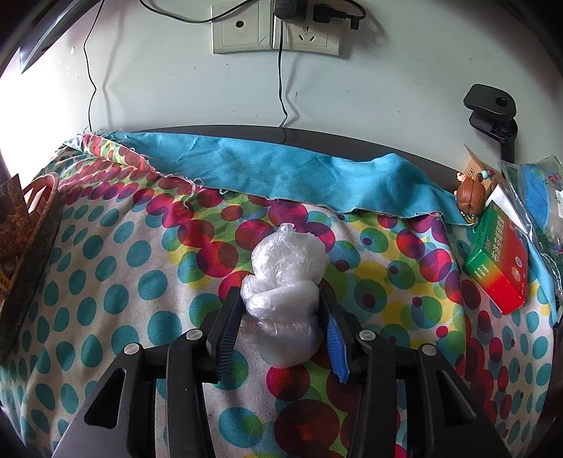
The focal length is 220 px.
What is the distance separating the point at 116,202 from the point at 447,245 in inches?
12.62

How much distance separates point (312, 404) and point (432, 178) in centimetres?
28.9

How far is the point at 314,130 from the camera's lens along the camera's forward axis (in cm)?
28.9

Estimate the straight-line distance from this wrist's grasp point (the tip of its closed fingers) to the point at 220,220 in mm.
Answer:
81

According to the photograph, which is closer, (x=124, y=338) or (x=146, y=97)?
(x=124, y=338)

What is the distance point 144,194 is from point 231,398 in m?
0.201

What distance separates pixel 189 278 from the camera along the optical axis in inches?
5.31

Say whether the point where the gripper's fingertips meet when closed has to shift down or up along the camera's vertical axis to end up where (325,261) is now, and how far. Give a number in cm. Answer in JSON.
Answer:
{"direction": "up", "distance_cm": 2.5}

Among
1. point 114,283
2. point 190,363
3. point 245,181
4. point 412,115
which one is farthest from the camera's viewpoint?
point 412,115

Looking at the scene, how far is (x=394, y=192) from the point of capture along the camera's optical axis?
0.565 feet

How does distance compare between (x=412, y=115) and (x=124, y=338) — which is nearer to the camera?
(x=124, y=338)

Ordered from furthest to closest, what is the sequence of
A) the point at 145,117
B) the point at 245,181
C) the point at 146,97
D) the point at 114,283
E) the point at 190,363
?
1. the point at 145,117
2. the point at 146,97
3. the point at 245,181
4. the point at 114,283
5. the point at 190,363

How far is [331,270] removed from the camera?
143 millimetres

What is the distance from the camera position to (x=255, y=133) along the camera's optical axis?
0.276m

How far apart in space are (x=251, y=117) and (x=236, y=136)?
1.90 inches

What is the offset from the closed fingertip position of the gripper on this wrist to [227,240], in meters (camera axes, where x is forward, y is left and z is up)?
(0.027, 0.040, 0.036)

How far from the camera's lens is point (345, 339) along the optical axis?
0.247 feet

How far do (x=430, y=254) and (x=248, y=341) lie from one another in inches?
5.87

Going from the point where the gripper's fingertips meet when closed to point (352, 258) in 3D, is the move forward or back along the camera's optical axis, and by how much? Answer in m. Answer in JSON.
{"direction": "forward", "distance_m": 0.020}

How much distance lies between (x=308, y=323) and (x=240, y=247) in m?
0.077

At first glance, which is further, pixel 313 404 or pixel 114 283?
pixel 114 283

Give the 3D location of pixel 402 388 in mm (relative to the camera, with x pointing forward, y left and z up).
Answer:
(89, -70, -86)

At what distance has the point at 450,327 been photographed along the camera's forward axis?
10.1 cm

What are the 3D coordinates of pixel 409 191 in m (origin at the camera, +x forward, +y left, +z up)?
(0.180, -0.124, 0.046)

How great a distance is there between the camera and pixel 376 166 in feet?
0.635

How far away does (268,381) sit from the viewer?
97 millimetres

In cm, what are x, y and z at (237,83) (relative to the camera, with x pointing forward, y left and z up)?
(24.8, 6.1, 22.4)
